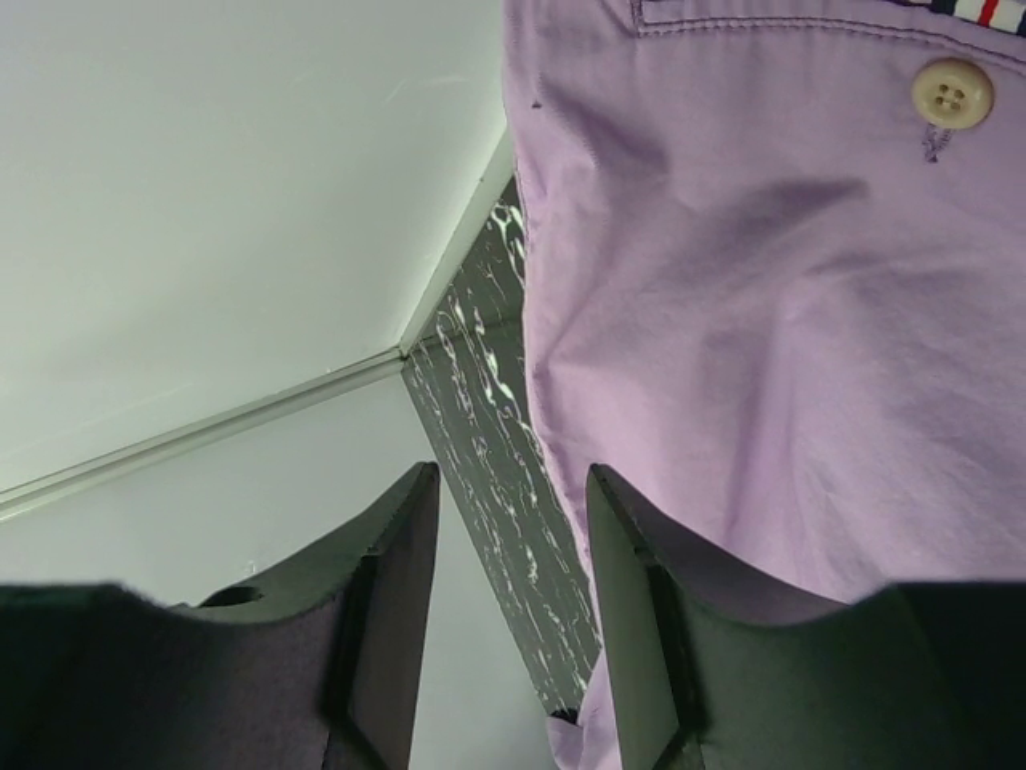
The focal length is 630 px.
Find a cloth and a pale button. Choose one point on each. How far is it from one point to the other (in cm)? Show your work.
Cloth: at (775, 308), depth: about 16.9 cm
Pale button: at (953, 92), depth: about 10.4 cm
Offset in the image plane: about 2.8 cm
Depth offset = 16.9 - 10.4 = 6.5 cm
Total distance = sqrt(offset in the image plane^2 + depth offset^2) = sqrt(2.8^2 + 6.5^2) = 7.1 cm
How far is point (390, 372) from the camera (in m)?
0.912
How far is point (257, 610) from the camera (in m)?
0.065
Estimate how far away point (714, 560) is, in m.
0.087
